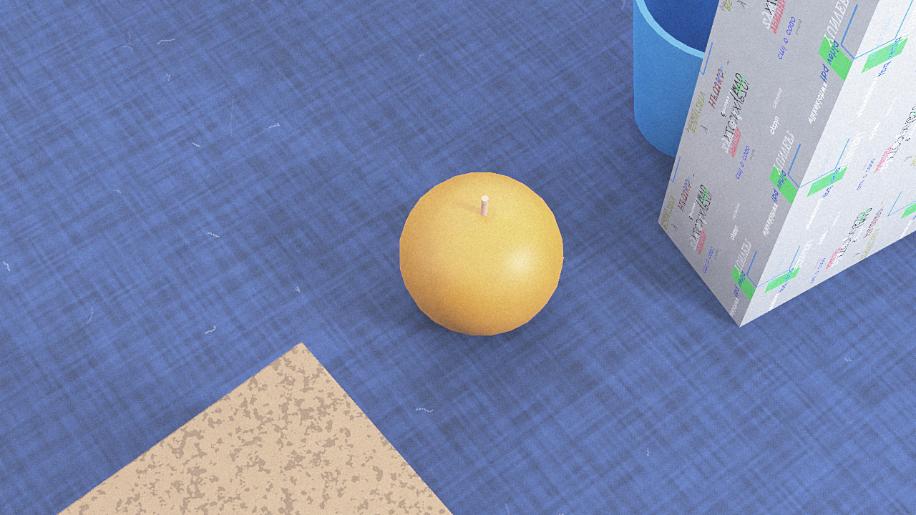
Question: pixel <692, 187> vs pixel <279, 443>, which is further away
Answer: pixel <692, 187>

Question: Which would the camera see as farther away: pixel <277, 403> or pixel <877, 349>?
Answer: pixel <877, 349>

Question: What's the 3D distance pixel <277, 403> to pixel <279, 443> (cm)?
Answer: 1.4 cm

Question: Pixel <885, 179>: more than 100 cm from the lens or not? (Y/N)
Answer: N

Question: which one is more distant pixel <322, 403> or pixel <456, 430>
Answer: pixel <456, 430>

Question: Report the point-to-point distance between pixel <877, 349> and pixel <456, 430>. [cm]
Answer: 17.0 cm

